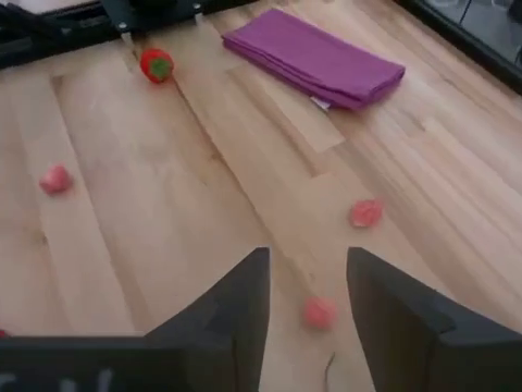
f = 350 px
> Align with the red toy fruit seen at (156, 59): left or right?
left
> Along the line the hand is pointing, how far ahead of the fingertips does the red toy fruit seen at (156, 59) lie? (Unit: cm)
36
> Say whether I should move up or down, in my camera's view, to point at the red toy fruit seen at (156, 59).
up
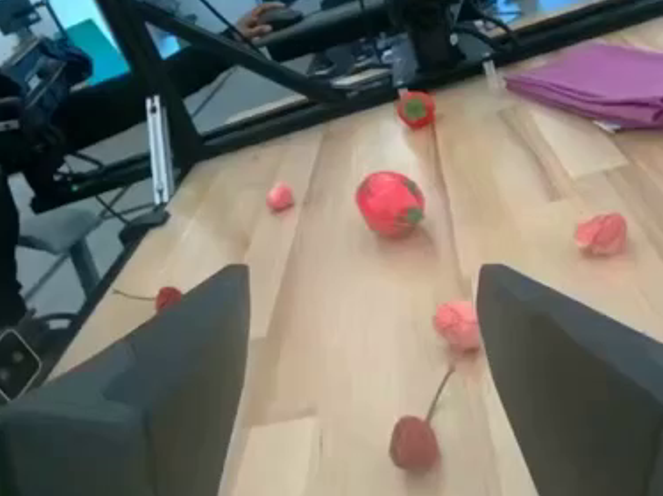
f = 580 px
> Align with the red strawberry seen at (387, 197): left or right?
right
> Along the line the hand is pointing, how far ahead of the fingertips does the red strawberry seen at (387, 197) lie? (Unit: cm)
30
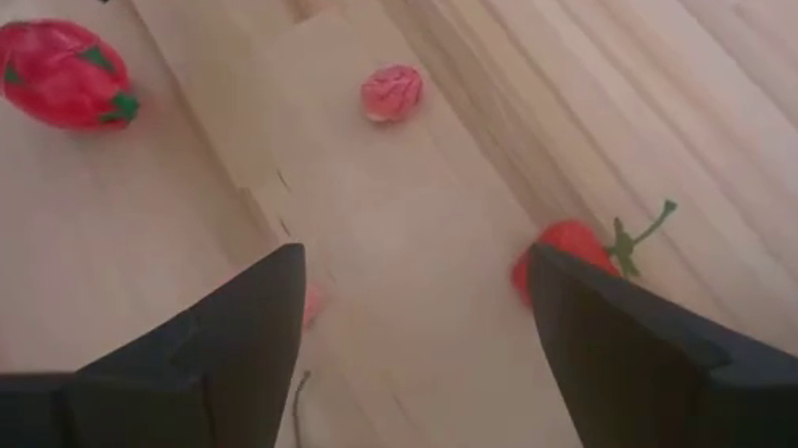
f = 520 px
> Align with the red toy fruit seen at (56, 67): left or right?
left
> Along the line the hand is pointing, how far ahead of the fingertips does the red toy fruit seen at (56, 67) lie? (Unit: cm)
12
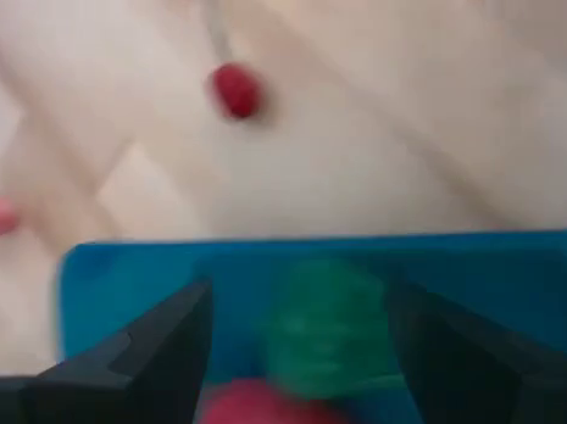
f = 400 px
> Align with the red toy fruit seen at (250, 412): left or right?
left
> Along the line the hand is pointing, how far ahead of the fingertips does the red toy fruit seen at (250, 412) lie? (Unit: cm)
1
